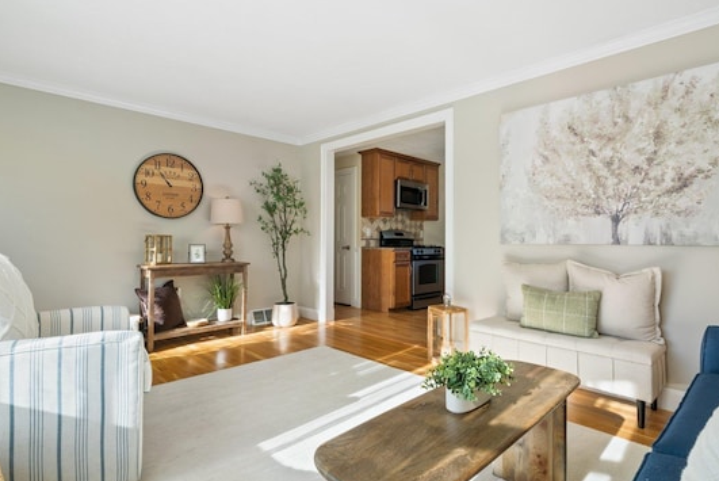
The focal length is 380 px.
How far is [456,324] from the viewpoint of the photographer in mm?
3595

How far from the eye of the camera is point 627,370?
227 cm

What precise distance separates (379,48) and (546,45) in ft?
3.93

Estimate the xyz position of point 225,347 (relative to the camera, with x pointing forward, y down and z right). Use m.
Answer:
(3.87, 1.07, -1.35)

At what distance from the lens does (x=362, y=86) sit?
3.53 metres

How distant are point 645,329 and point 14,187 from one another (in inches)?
197

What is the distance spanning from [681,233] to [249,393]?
3.03m

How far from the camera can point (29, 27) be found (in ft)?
8.27

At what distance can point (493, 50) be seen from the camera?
2850 mm

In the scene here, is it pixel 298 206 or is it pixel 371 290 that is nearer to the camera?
pixel 298 206

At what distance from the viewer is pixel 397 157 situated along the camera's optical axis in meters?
6.14

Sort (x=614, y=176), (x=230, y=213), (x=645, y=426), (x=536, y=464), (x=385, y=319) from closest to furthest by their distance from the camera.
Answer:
(x=536, y=464) < (x=645, y=426) < (x=614, y=176) < (x=230, y=213) < (x=385, y=319)

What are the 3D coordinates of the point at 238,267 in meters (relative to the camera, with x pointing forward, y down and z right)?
(4.34, 0.31, -1.36)

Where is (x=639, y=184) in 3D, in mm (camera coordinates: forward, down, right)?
(2595, -376, 1896)

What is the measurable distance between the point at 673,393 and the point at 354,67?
126 inches

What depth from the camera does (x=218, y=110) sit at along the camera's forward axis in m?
4.18

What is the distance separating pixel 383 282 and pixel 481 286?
239 cm

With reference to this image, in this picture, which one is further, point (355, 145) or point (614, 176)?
point (355, 145)

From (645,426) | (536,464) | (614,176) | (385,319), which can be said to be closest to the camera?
(536,464)

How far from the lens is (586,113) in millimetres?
2810

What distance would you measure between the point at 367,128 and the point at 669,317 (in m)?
3.30

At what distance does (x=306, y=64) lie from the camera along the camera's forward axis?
10.1 feet

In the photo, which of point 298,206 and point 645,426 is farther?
point 298,206
